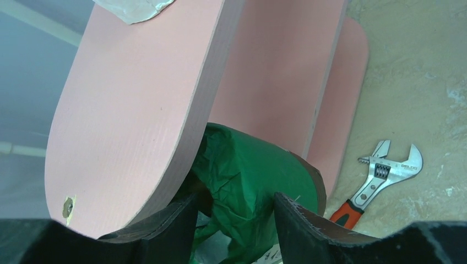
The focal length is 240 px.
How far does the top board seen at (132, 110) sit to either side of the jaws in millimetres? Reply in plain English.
62 millimetres to the left or so.
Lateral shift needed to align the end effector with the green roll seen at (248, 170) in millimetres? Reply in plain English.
Estimate: 8 millimetres to the right.
